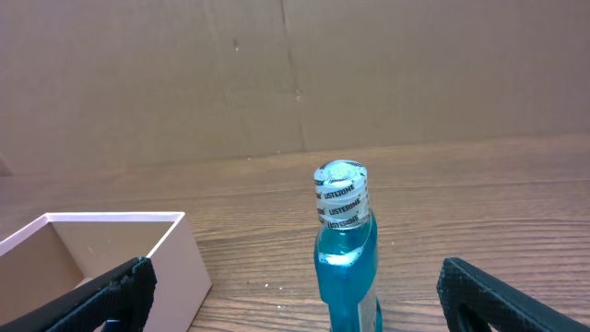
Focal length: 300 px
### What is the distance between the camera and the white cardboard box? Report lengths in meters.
0.347 metres

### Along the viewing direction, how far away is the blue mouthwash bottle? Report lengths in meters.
0.159 metres

